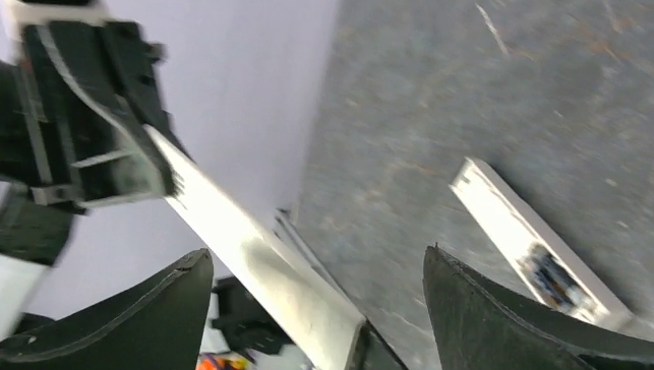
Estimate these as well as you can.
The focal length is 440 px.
Who's farther from the camera here, the point at <246, 127> or the point at <648, 261>?
a: the point at <648, 261>
b: the point at <246, 127>
=> b: the point at <246, 127>
is the point at <110, 76> more distant from the lens than the point at <71, 280>
a: No
b: Yes
=> a: No
Tell me how far into the scene the point at <41, 21> sits, measured from the camera.
a: 10 cm
b: 23 cm
c: 49 cm
=> b: 23 cm
